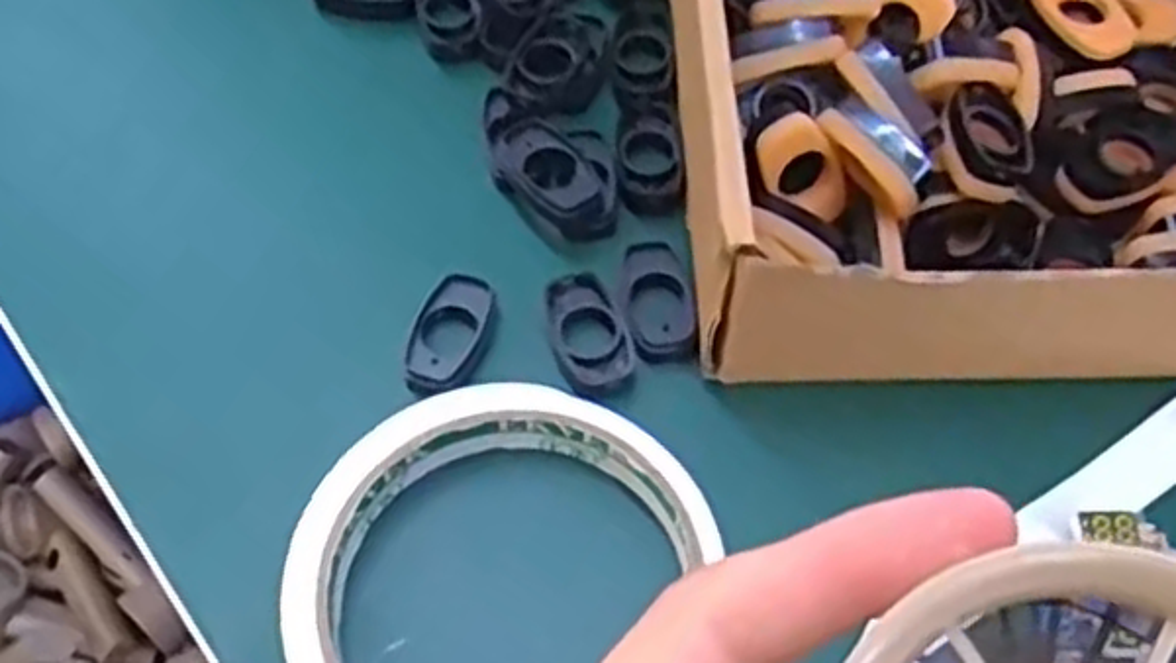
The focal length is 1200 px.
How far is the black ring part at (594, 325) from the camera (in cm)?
29.5
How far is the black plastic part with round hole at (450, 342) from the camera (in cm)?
29.5
